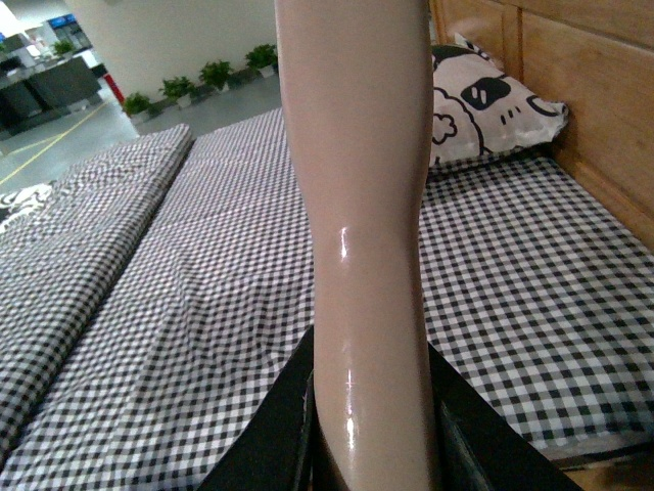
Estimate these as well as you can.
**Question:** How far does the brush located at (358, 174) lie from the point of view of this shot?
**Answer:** 8.8 cm

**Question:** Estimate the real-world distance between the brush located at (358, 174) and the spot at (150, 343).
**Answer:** 76.5 cm

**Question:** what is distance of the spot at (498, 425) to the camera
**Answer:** 6.6 cm

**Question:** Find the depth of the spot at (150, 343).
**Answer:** 75.0 cm

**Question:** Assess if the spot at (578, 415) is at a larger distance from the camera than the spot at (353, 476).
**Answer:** yes

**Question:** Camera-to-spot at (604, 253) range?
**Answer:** 58.3 cm

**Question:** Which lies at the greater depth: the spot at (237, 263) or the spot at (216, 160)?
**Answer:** the spot at (216, 160)

